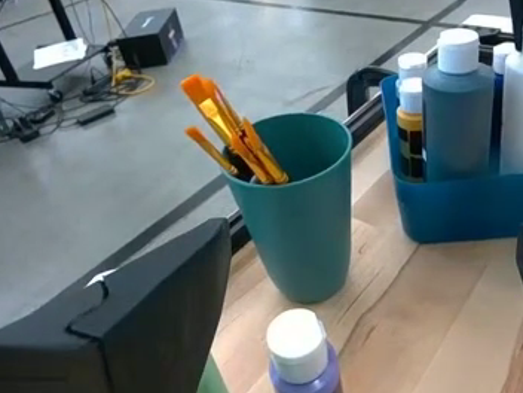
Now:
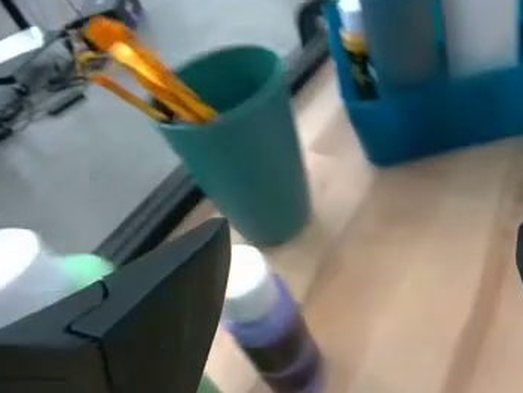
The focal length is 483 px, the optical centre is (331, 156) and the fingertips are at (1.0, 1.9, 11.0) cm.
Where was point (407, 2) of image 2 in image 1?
[469, 98]
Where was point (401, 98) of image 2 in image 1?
[449, 183]
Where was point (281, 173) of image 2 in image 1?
[331, 238]
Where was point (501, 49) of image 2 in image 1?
out of view
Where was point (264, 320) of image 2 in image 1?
[311, 382]
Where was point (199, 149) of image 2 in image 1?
[262, 205]
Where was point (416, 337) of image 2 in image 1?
out of view
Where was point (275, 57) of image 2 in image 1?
[345, 132]
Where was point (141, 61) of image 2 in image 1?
[223, 117]
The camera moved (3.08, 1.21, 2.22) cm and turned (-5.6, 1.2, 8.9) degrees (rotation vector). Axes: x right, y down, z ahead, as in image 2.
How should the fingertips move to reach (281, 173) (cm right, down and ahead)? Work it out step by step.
In image 1: (331, 238)
Lens distortion: small
Corrected for the turn = (331, 238) rotated by (5.6, -1.2, -8.9) degrees = (330, 190)
Shift in x = 330 - 281 = 49 px
Pixels from centre = 330 - 331 = -1 px
Depth = (focal length * move right - pixels from centre * move ahead) / shift = (483 * 3.08 - (-1) * 2.22) / 49 = (1487.64 - (-2.22)) / 49 = 1489.86 / 49 = 30.4 cm
Right of the camera = (x - centre x) * depth / focal length = (281 - 331) * 30.4 / 483 = -3.1 cm
Down from the camera = (y - centre y) * depth / focal length = (173 - 156) * 30.4 / 483 = 1.1 cm
From the fingertips = (right, down, depth) - fingertips = (-3.1, 1.1, 30.4) - (1.0, 1.9, 11.0) = (-4.1, -0.8, 19.4) cm
Would closing now pinch that exact spot? no
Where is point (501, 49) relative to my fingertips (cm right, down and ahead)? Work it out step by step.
In image 1: out of view, so can't triangulate
Depth ~ 33.0 cm
Right of the camera = (x - centre x) * depth / focal length = (501 - 331) * 33.0 / 483 = 11.6 cm
Down from the camera = (y - centre y) * depth / focal length = (49 - 156) * 33.0 / 483 = -7.3 cm
From the fingertips = (right, down, depth) - fingertips = (11.6, -7.3, 33.0) - (1.0, 1.9, 11.0) = (10.6, -9.2, 22.0) cm
Would closing now pinch that exact spot? no
